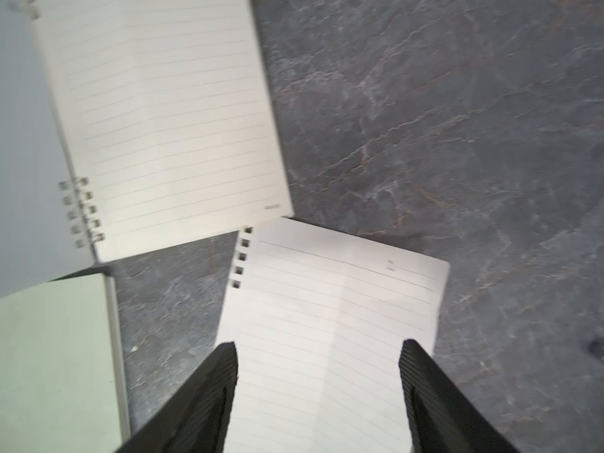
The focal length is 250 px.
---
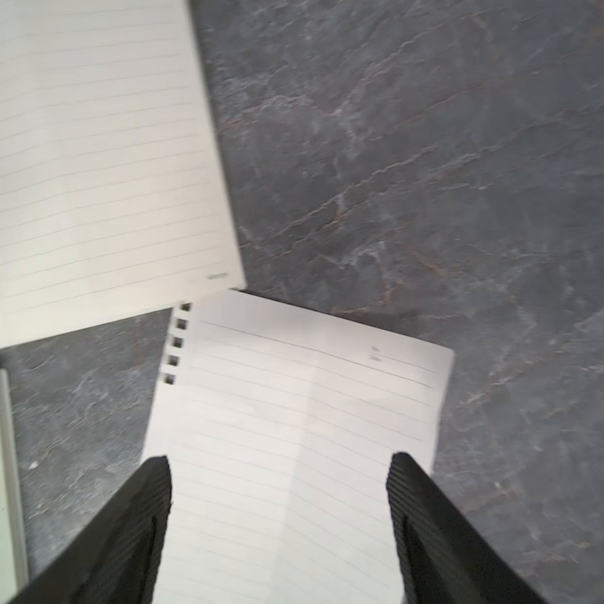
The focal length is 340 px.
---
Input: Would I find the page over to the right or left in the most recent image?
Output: left
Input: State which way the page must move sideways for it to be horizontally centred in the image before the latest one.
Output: right
